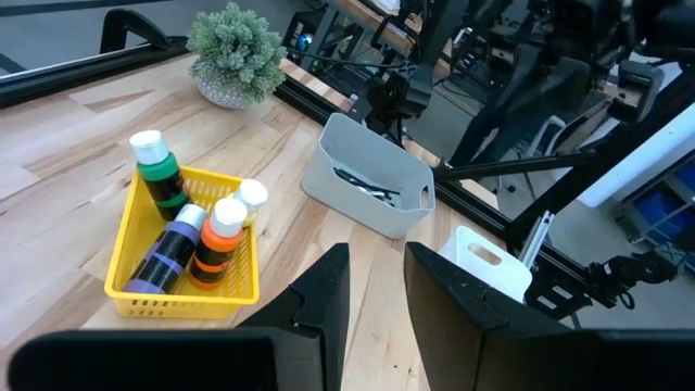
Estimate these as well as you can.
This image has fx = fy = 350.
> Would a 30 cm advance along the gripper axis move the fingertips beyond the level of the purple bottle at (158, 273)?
yes
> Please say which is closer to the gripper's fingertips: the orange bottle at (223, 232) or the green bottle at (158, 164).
the orange bottle
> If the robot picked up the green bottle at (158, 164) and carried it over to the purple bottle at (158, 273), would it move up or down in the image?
down
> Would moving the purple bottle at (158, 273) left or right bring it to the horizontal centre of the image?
right
